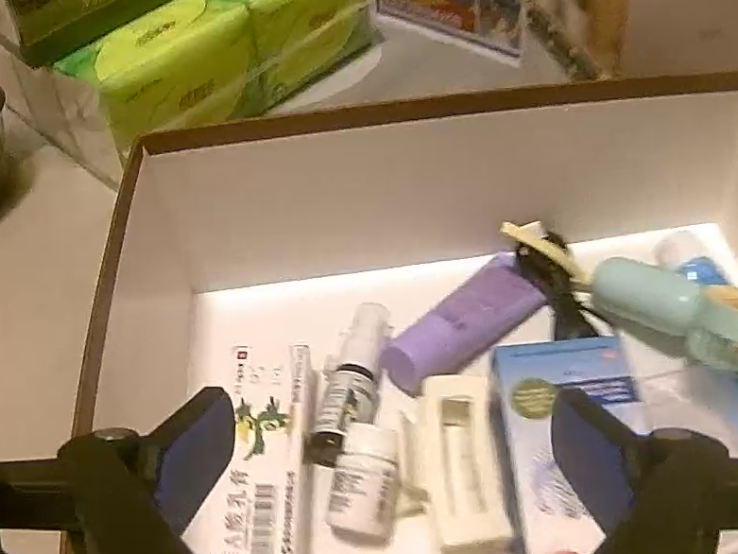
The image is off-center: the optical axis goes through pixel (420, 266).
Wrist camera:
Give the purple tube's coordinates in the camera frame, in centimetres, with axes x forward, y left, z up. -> (36.5, -4.4, -4.5)
